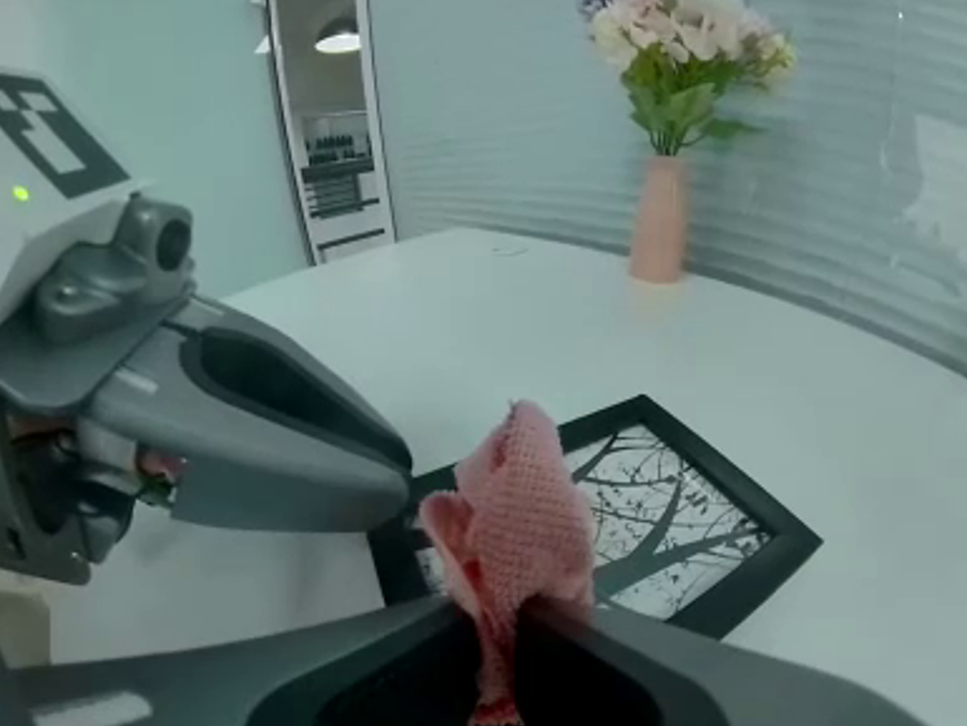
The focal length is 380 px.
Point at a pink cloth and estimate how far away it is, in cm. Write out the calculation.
Position in the image: (518, 516)
Endpoints: (445, 582), (593, 544)
Span in pixels = √((593 - 445)² + (582 - 544)²) = 153 px
Real span ≈ 4.3 cm
Depth = focal length · real span / span in pixels = 380 · 4.3 / 153 = 10.7 cm
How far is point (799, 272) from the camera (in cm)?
32.4
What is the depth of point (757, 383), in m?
0.221
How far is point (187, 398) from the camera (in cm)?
8.7
